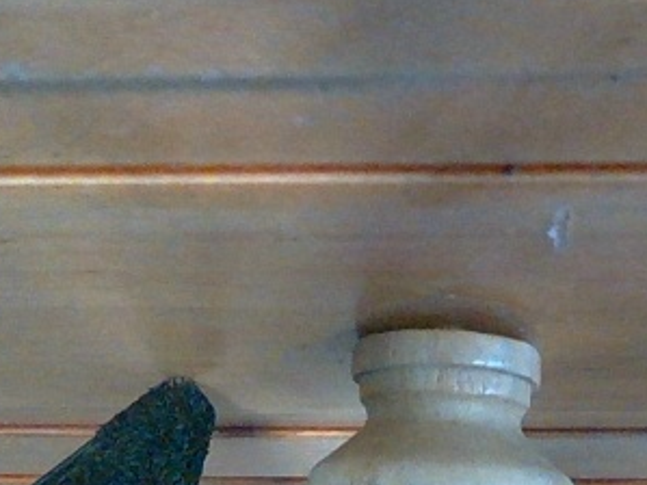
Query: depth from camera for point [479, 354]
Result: 7.8cm.
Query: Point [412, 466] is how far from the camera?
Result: 7.7cm.
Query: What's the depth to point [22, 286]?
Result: 8.4cm.
